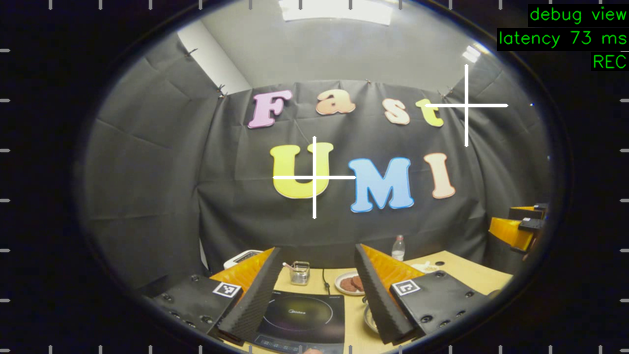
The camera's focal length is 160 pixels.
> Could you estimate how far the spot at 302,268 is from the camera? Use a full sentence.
Looking through the camera, the spot at 302,268 is about 622 millimeters away.
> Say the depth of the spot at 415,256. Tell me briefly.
The depth of the spot at 415,256 is 653 millimeters.
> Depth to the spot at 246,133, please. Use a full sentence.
In camera coordinates, the spot at 246,133 has a depth of 925 millimeters.
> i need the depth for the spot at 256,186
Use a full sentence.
In camera coordinates, the spot at 256,186 has a depth of 827 millimeters.
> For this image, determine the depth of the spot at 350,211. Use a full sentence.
Along the camera's viewing axis, the spot at 350,211 is 786 millimeters out.
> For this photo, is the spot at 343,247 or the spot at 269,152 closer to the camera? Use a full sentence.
Of the two, the spot at 343,247 and the spot at 269,152, the one nearest the camera is the spot at 343,247.
